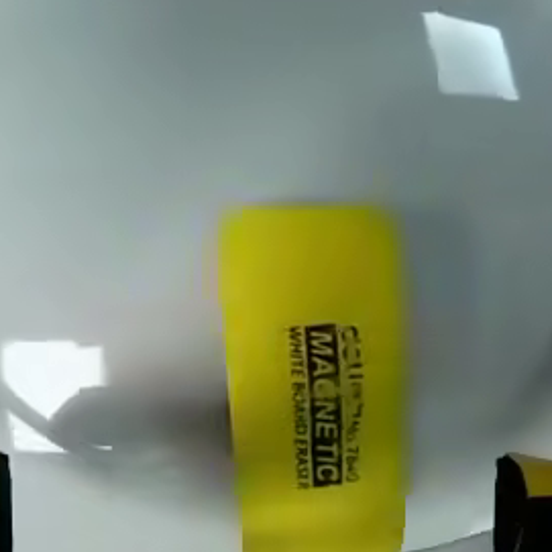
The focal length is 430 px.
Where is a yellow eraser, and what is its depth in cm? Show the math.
Location: (312, 298)
Endpoints: (228, 396), (403, 385)
Size in the image = sqrt((403 - 228)**2 + (396 - 385)**2) = 175 px
Actual size ~ 4.7 cm
Depth = focal length * actual size / size in the image = 430 * 4.7 / 175 = 11.5 cm
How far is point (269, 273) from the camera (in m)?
0.11
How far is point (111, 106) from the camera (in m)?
0.14
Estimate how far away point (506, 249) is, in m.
0.14
